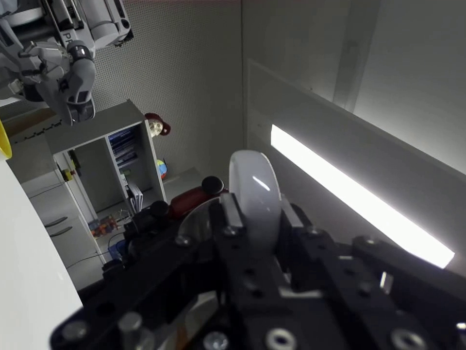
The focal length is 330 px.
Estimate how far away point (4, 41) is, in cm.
124.4
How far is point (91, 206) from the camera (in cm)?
276.9
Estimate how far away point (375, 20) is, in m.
1.82
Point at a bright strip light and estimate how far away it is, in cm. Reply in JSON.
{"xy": [383, 217], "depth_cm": 184.7}
